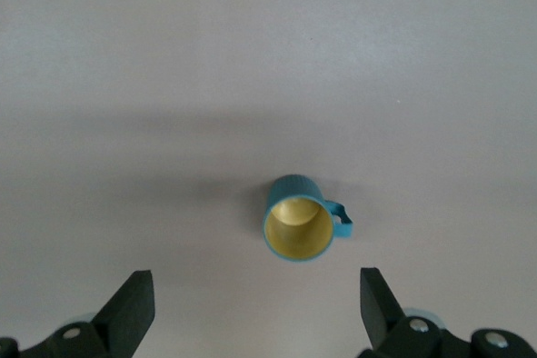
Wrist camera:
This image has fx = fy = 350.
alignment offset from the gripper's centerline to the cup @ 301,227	right 0.042 m / down 0.086 m
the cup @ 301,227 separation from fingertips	0.322 m
